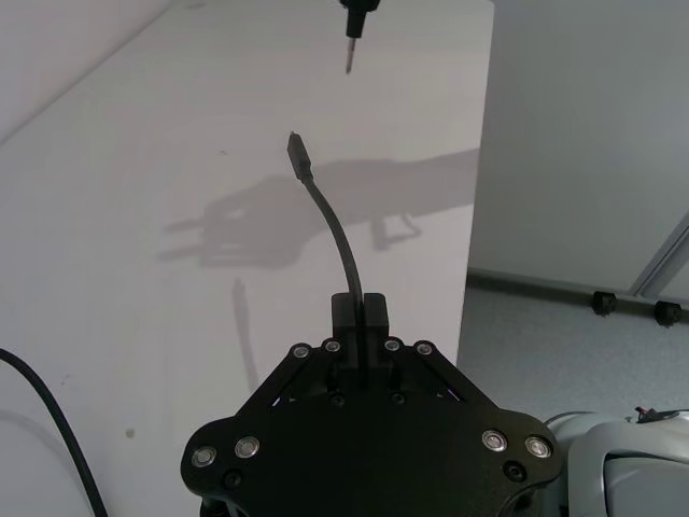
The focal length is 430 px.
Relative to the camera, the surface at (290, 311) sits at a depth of 299 mm.
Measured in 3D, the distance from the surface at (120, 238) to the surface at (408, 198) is 244 mm.
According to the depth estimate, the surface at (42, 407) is 259 mm from the camera.
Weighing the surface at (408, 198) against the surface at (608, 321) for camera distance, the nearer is the surface at (408, 198).
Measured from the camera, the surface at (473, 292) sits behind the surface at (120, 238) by 736 mm.
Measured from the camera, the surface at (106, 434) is 251 mm away.
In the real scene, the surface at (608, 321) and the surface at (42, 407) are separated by 1145 mm, point to point.
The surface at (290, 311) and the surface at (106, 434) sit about 133 mm from each other.
